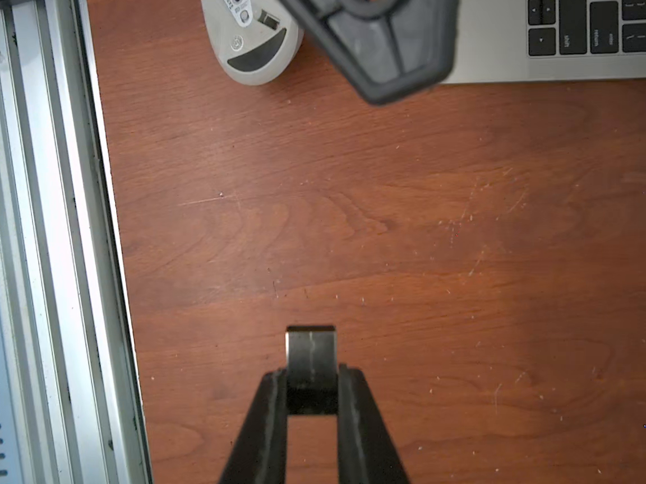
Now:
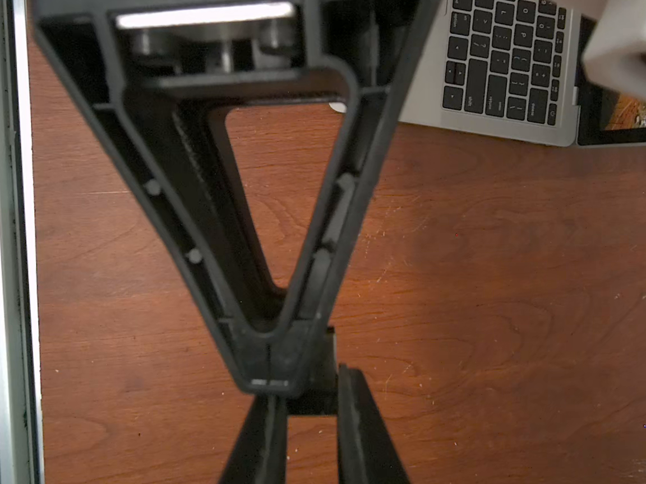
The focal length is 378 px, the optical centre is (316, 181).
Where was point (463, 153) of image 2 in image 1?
[565, 107]
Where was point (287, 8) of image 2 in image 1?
moved
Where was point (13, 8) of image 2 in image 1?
[86, 49]
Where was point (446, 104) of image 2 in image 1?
[533, 51]
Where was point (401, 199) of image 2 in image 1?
[488, 174]
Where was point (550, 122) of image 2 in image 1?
out of view
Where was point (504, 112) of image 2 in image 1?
[619, 46]
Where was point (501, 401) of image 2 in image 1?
out of view
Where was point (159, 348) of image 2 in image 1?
[241, 356]
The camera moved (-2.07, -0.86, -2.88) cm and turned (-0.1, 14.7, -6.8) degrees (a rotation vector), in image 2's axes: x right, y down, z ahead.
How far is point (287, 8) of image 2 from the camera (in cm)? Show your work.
Match in image 1: it moved, so can't triangulate
Estimated depth ≈ 5.4 cm
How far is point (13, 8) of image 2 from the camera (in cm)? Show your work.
Match in image 1: (86, 49)
Lens distortion: small, but non-square pixels can throw off triangulation
Estimated depth ≈ 26.9 cm
